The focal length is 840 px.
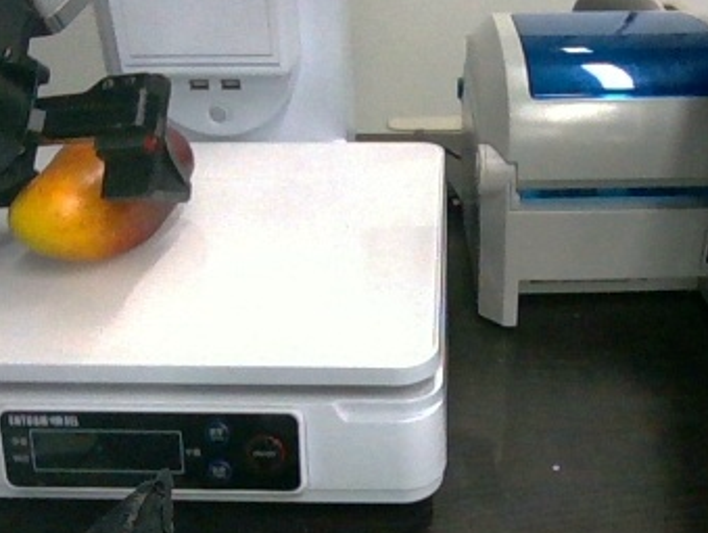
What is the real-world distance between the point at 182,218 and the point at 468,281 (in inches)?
8.04

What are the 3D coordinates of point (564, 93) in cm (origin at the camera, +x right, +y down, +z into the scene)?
(12.2, -9.9, 48.2)

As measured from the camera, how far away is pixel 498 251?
52.1 cm

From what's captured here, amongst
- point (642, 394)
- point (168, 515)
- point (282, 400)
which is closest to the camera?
point (168, 515)

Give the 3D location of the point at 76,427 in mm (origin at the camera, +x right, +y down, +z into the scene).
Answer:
(-119, 70, 373)

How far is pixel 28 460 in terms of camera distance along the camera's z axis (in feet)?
1.251

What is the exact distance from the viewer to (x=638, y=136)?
477 millimetres

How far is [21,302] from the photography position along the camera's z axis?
1.368 feet

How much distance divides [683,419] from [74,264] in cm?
33.6

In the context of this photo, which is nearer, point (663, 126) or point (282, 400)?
point (282, 400)

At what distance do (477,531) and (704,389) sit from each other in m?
0.176

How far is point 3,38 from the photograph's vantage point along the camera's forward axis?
39.8 centimetres

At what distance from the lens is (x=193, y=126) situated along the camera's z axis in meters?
0.678

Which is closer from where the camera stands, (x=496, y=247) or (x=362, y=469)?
(x=362, y=469)

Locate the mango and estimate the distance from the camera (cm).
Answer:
(88,205), 42.8 cm

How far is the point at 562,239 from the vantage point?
51.0cm

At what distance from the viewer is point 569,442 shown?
0.441m

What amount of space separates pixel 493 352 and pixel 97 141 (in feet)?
0.849

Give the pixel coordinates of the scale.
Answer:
[289,295]
